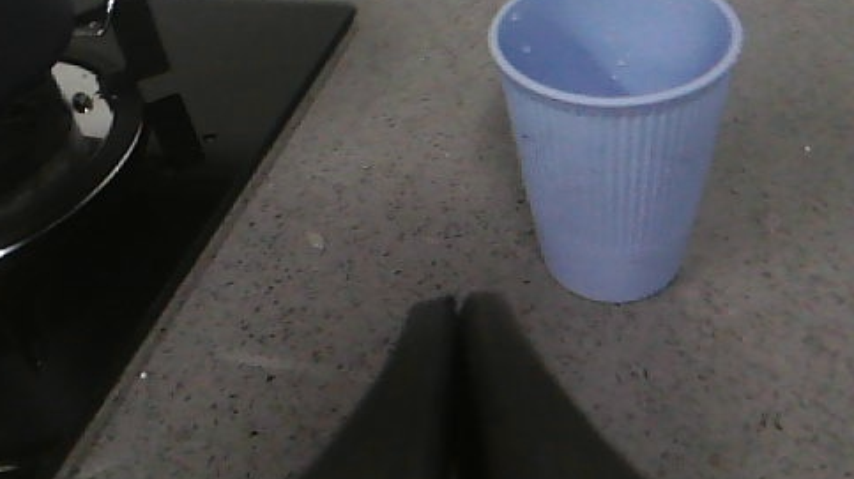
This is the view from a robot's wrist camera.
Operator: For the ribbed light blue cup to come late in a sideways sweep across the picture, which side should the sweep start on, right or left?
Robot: left
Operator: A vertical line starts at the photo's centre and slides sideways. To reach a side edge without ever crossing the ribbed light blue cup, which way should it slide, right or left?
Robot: left
